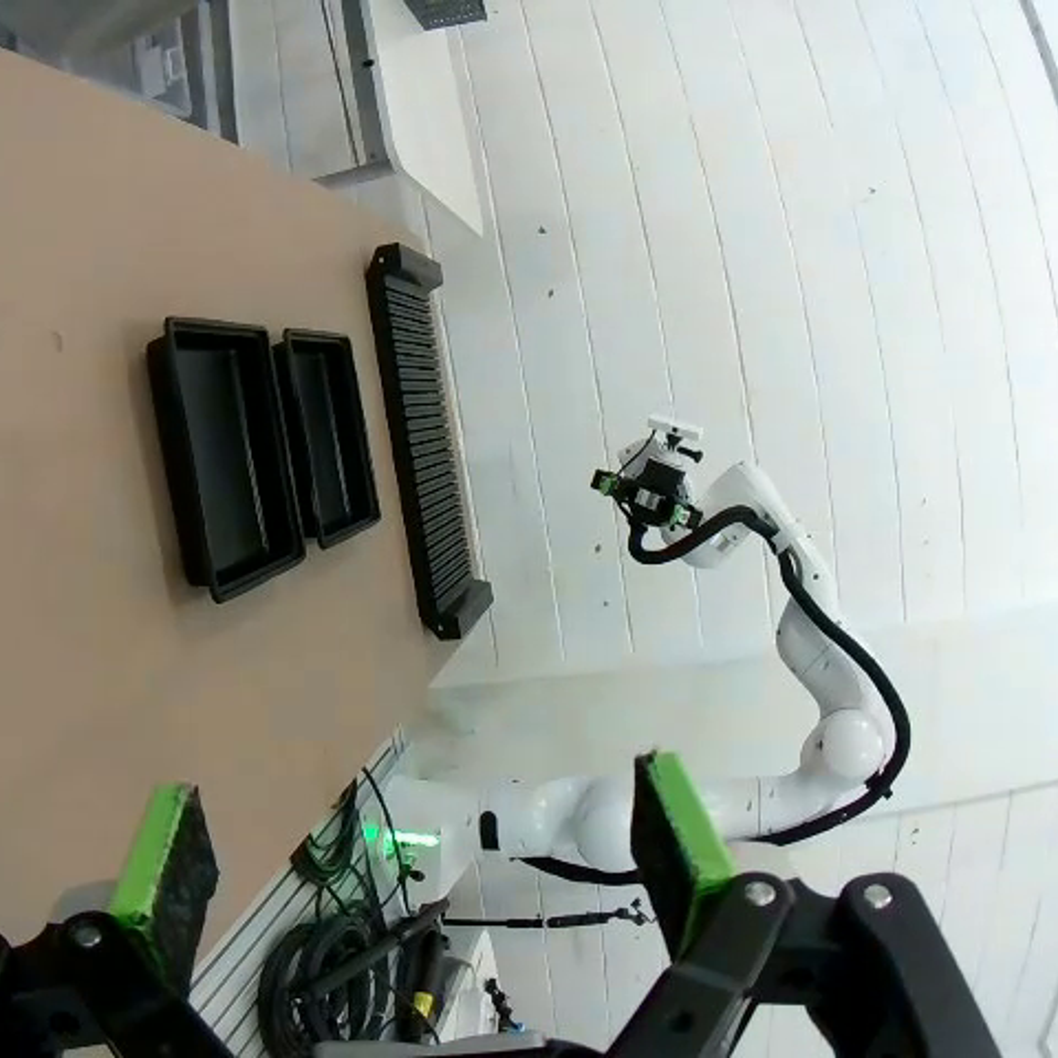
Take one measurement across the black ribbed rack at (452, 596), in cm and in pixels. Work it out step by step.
Physical span ≈ 47.5 cm
Edge pixels: (398, 245), (459, 637)
Apparent span = √((459 - 398)² + (637 - 245)²) = 397 px
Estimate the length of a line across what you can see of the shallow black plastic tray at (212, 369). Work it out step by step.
Physical span ≈ 19.1 cm
Edge pixels: (202, 321), (249, 588)
Apparent span = √((249 - 202)² + (588 - 321)²) = 271 px
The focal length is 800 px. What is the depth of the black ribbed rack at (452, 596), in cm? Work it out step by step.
Distance = focal length · physical span / apparent span = 800 · 47.5 / 397 = 95.7 cm
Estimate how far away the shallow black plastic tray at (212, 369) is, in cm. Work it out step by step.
Distance = focal length · physical span / apparent span = 800 · 19.1 / 271 = 56.4 cm
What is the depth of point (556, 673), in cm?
219.1
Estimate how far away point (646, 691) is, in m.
2.06
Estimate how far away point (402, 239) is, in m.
1.04
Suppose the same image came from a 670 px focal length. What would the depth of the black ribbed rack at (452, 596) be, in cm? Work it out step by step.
Distance = focal length · physical span / apparent span = 670 · 47.5 / 397 = 80.2 cm
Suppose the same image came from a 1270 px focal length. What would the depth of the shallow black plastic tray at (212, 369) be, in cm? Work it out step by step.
Distance = focal length · physical span / apparent span = 1270 · 19.1 / 271 = 89.5 cm
